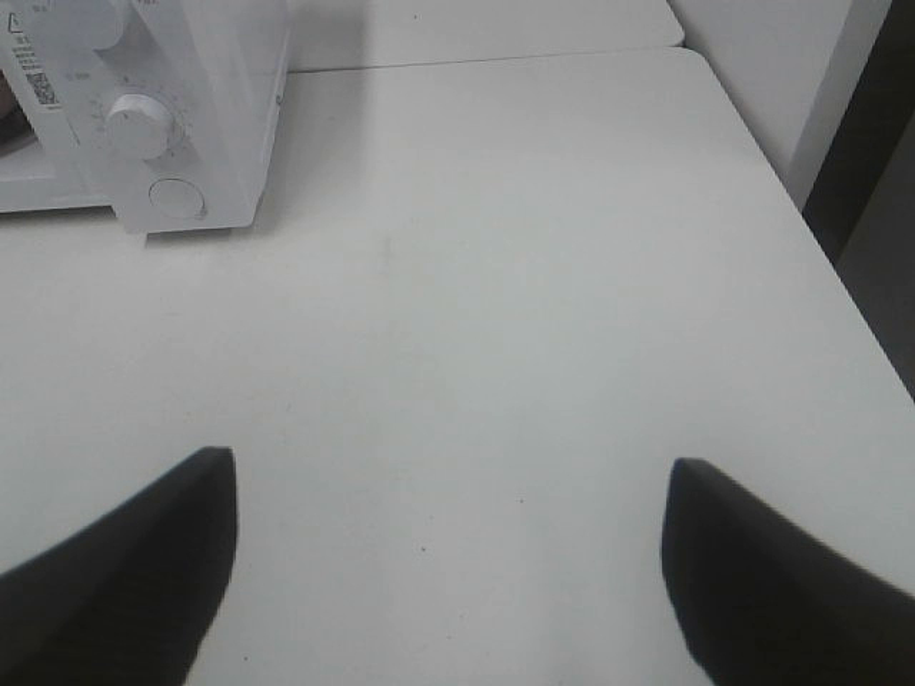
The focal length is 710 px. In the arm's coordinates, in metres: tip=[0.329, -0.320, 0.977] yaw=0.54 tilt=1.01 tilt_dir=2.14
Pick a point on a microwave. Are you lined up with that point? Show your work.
Microwave: pixel (140, 103)
Where the gripper would land if lowered straight down: below the image
Offset right in the image ≈ -0.193 m
Offset up in the image ≈ 0.318 m
Image right, in the arm's axes = (cos(yaw), sin(yaw)) = (cos(0.54), sin(0.54)) = (0.858, 0.514)
Image up, in the arm's axes = (-sin(yaw), cos(yaw)) = (-0.514, 0.858)
Move = offset right × image right + offset up × image up = -0.193 × (0.858, 0.514) + 0.318 × (-0.514, 0.858) = (-0.329, 0.174) m
Target = tip + move = (0.329, -0.320) + (-0.329, 0.174) = (0.000, -0.146) m
Length of the move = √((-0.329)² + 0.174²) = 0.372 m
Lined up (within 0.02 m)? 0.372 ≥ 0.02, so no
